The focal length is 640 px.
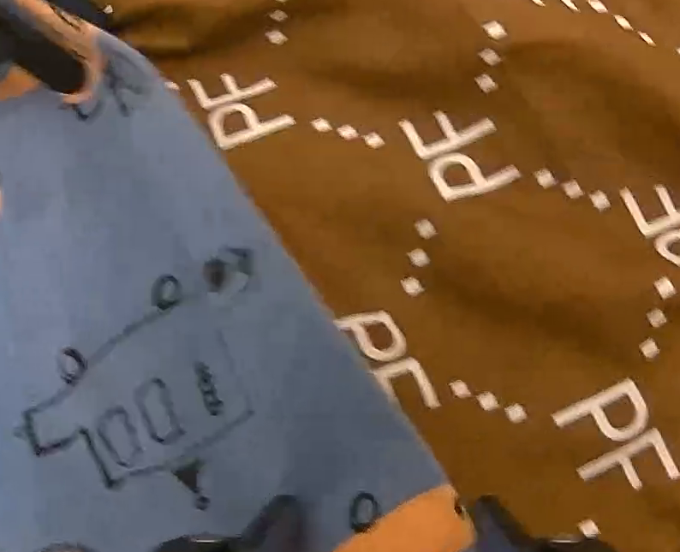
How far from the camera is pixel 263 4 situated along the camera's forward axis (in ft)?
0.659

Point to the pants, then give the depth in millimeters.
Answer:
[35, 280], 177 millimeters

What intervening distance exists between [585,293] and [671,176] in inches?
1.78

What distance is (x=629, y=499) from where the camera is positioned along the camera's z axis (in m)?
0.149

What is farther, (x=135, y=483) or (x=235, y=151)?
(x=235, y=151)

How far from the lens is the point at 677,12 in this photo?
0.564ft

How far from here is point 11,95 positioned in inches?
7.86

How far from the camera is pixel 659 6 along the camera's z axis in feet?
0.569

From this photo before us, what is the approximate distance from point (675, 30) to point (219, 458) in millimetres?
184

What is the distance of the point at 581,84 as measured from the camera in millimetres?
175

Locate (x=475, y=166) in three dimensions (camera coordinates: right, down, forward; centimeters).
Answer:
(4.0, -3.3, 18.7)

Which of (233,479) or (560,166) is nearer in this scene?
(233,479)

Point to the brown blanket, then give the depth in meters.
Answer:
(635, 194), 0.172 meters

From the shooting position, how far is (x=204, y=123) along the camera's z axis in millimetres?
199

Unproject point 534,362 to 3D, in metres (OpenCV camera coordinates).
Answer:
(0.054, 0.023, 0.169)

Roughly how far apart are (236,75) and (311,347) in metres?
0.101

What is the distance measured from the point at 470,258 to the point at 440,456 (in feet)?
0.188

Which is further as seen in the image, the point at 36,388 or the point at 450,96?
the point at 450,96

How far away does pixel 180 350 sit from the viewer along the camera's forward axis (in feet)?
0.539
